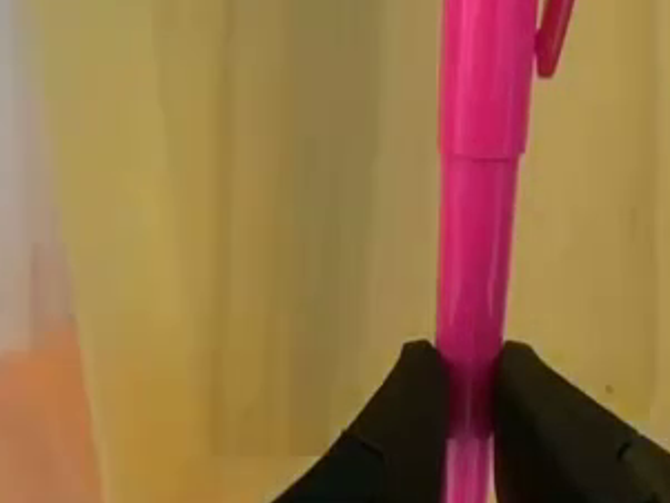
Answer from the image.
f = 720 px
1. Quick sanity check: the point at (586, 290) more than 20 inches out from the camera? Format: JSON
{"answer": false}
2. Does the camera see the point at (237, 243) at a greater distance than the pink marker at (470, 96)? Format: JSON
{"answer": true}
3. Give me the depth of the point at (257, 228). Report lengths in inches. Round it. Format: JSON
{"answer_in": 10}
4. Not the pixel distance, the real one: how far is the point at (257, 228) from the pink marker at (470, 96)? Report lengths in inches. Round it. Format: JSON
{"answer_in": 7}
